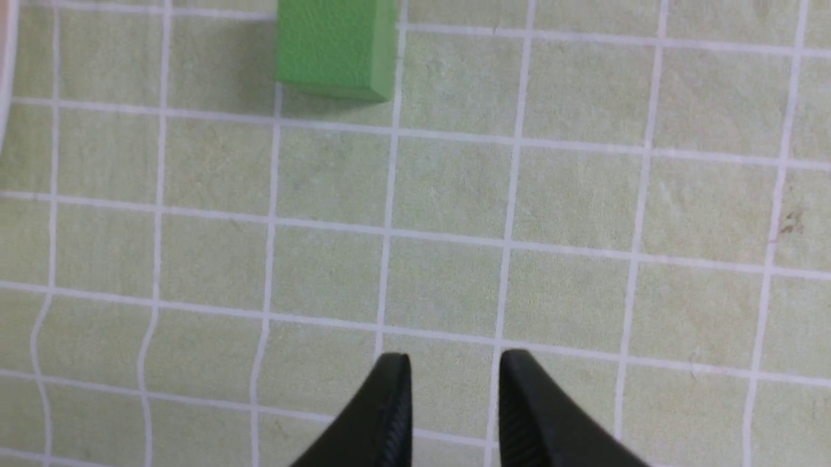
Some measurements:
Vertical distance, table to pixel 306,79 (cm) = 3.5
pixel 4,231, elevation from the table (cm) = 0.0
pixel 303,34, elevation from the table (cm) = 3.5
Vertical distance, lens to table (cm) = 23.3
